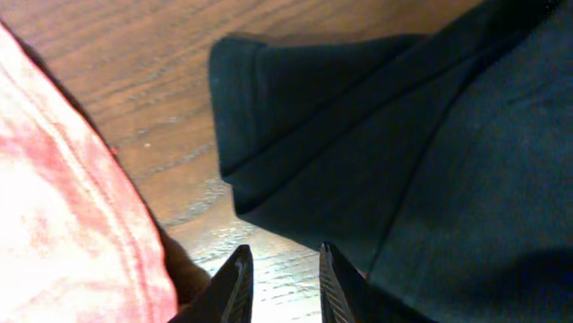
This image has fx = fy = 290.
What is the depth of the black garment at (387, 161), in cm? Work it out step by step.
Physical size ≈ 13.6 cm
Edges: (220, 161), (565, 161)
Size in pixels = 565 - 220 = 345 px
Distance from the camera = focal length · physical size / size in pixels = 290 · 13.6 / 345 = 11.4 cm
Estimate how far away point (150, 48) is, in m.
0.13
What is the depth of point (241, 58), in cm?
12.7
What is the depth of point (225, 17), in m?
0.13
